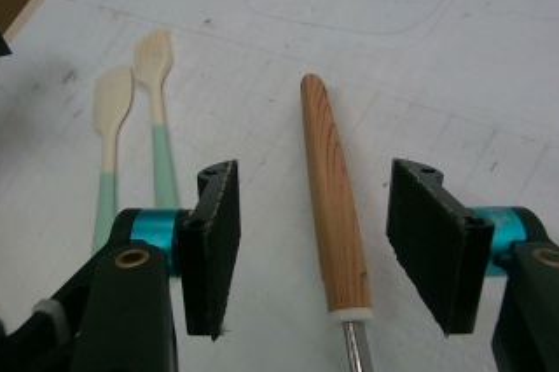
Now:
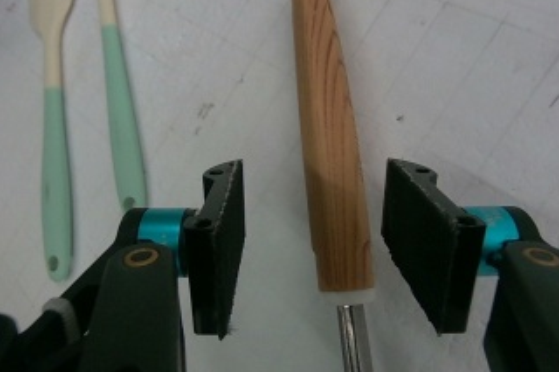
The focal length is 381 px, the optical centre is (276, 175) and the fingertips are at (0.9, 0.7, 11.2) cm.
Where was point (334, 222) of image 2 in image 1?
[337, 255]
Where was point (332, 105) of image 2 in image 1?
[333, 173]
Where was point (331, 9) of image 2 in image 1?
[330, 109]
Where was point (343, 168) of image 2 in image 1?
[343, 217]
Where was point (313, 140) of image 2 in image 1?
[320, 198]
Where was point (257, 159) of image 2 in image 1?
[275, 221]
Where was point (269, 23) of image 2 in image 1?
[284, 120]
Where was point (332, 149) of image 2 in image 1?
[334, 203]
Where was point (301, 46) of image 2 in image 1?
[309, 134]
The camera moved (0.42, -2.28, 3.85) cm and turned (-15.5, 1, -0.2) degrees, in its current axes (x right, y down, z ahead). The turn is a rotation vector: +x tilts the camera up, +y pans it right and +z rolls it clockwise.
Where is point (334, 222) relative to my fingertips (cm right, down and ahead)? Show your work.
Same point in image 1: (337, 255)
Lens distortion: small
With the camera's turn undone = (337, 255) rotated by (15.5, -1, 0.2) degrees = (329, 151)
Shift in y = 151 − 222 = -71 px
Pixels from centre = 151 − 175 = -24 px
Depth = (focal length × move down − pixels from centre × move ahead) ÷ shift = (381 × (-2.28) − (-24) × 3.85) ÷ (-71) = (-868.68 − (-92.4)) ÷ (-71) = -776.28 ÷ (-71) = 10.9 cm
Right of the camera = (x − centre x) × depth ÷ focal length = (334 − 276) × 10.9 ÷ 381 = 1.7 cm
Down from the camera = (y − centre y) × depth ÷ focal length = (222 − 175) × 10.9 ÷ 381 = 1.3 cm
From the fingertips = (right, down, depth) − fingertips = (1.7, 1.3, 10.9) − (0.9, 0.7, 11.2) = (0.8, 0.6, -0.3) cm
Is that point where the fingertips would close? yes
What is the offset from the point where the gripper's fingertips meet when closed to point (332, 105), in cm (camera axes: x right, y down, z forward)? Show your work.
Same point in image 1: (333, 173)
Lens distortion: small
With the camera's turn undone = (333, 173) rotated by (15.5, -1, 0.2) degrees = (328, 68)
Shift in y = 68 − 105 = -37 px
Pixels from centre = 68 − 175 = -107 px
Depth = (focal length × move down − pixels from centre × move ahead) ÷ shift = (381 × (-2.28) − (-107) × 3.85) ÷ (-37) = (-868.68 − (-411.95)) ÷ (-37) = -456.73 ÷ (-37) = 12.3 cm
Right of the camera = (x − centre x) × depth ÷ focal length = (332 − 276) × 12.3 ÷ 381 = 1.8 cm
Down from the camera = (y − centre y) × depth ÷ focal length = (105 − 175) × 12.3 ÷ 381 = -2.3 cm
From the fingertips = (right, down, depth) − fingertips = (1.8, -2.3, 12.3) − (0.9, 0.7, 11.2) = (0.9, -3.0, 1.1) cm
Is that point where the fingertips would close? no
